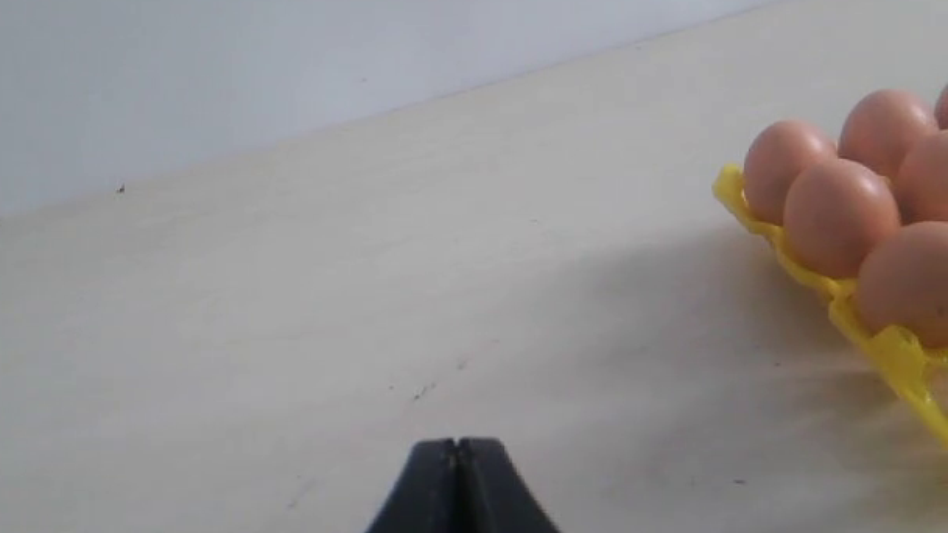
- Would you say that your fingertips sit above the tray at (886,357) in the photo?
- no
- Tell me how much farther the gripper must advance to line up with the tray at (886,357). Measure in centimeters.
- roughly 14.7 centimeters
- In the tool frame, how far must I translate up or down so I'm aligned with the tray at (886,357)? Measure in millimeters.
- 46 millimeters down
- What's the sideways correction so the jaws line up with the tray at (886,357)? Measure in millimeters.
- 153 millimeters to the right
